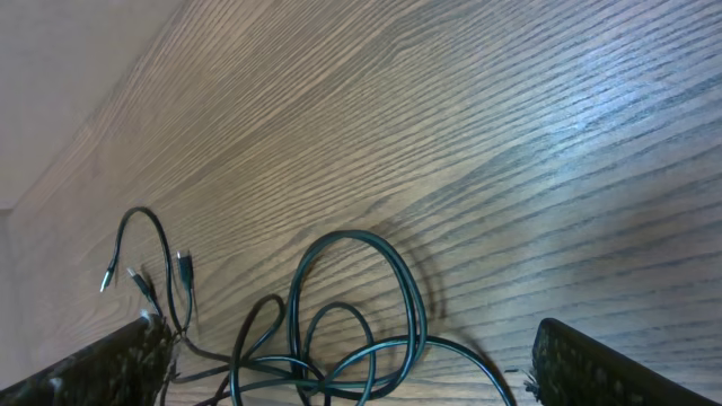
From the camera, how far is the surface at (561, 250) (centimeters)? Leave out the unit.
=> 18.6
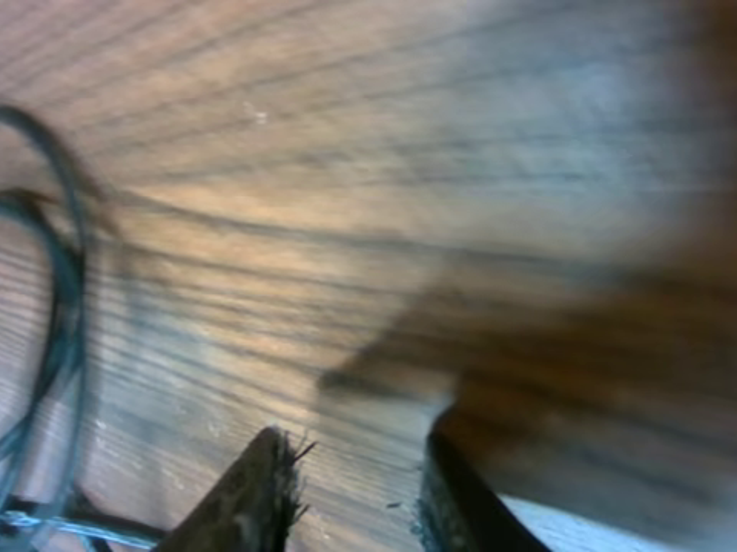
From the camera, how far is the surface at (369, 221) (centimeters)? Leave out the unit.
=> 8.5
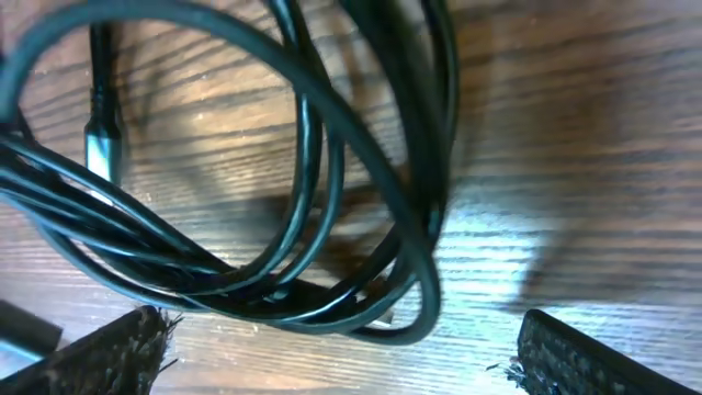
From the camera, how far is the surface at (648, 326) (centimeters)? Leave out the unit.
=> 9.3
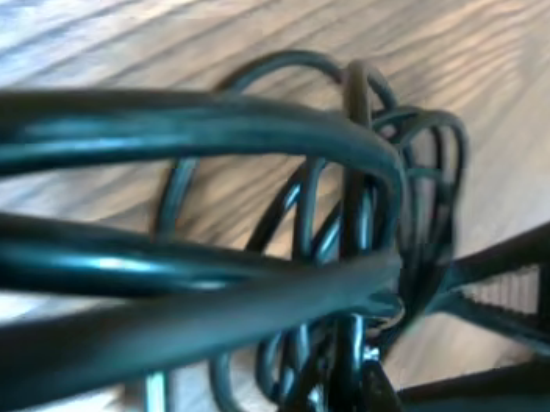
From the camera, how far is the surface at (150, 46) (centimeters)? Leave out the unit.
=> 13.0
